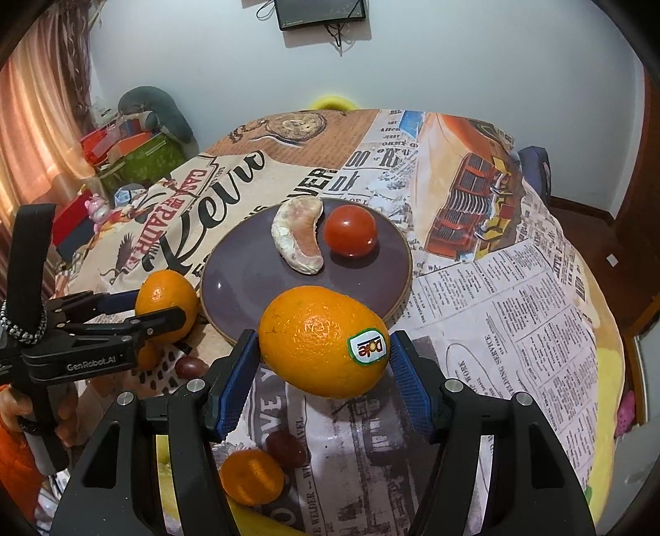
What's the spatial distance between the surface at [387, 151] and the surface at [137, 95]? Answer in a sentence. The 3D distance between the surface at [387, 151] and the surface at [137, 95] comes to 157.7 cm.
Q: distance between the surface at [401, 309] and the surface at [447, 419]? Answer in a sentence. Taking depth into account, the surface at [401, 309] and the surface at [447, 419] are 14.1 cm apart.
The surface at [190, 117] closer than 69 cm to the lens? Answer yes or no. No.
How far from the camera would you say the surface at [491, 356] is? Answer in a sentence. The camera is separated from the surface at [491, 356] by 15.7 cm.
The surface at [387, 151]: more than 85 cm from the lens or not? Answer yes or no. No.
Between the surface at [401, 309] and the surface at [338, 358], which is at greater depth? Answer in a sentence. Comparing the surface at [338, 358] and the surface at [401, 309], the more distant object is the surface at [401, 309].
